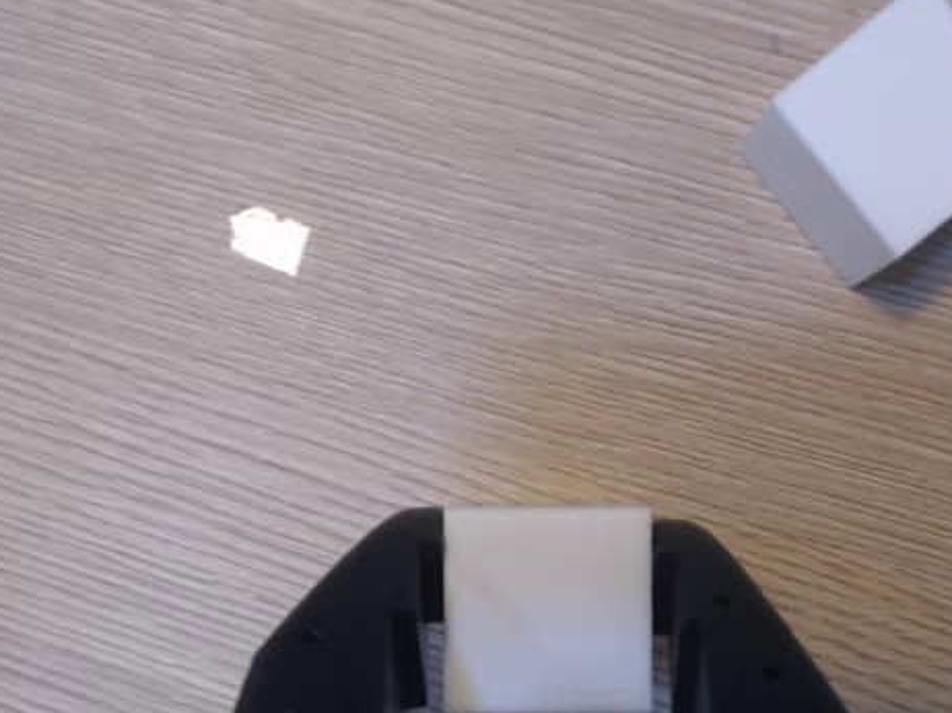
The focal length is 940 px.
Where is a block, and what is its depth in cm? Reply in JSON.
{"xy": [545, 610], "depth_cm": 12.2}
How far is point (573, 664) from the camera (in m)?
0.121
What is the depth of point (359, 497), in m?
0.145
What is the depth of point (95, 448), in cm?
14.1
